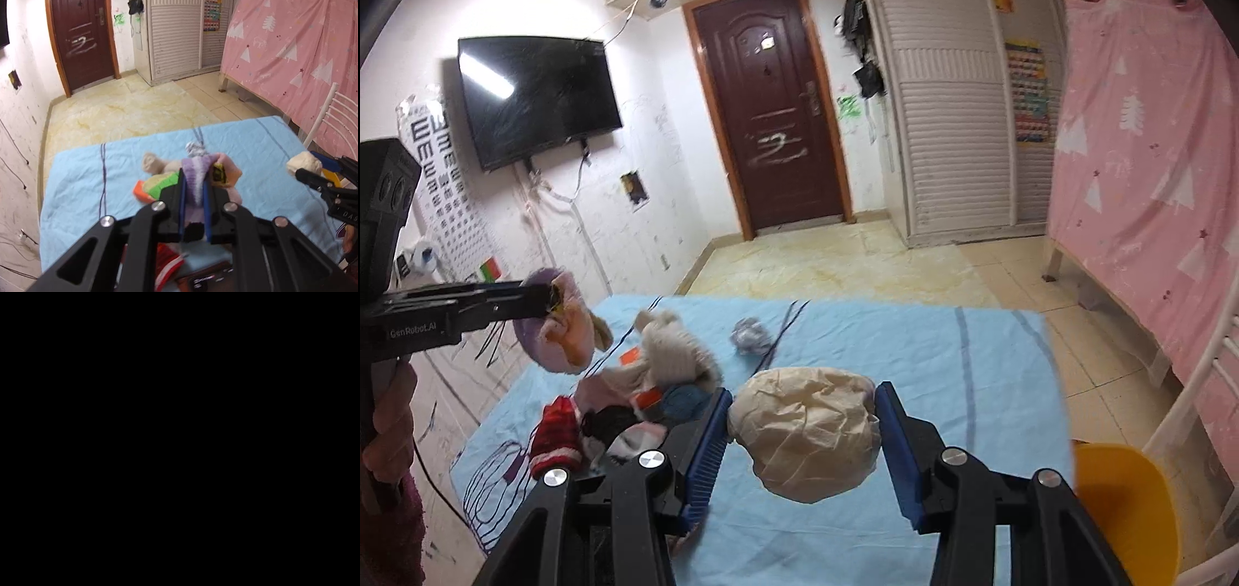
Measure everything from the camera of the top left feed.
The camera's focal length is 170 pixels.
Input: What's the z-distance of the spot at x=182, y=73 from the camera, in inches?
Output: 83.4
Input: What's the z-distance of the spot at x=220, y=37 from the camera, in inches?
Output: 79.1
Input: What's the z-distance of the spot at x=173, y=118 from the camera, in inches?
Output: 62.3
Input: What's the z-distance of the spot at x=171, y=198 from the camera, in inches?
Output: 3.5
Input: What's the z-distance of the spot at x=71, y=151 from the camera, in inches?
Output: 12.6
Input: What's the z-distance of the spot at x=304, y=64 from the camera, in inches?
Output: 36.3
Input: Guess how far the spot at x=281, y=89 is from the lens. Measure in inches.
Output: 46.6
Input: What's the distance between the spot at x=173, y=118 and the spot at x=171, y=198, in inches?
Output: 60.0
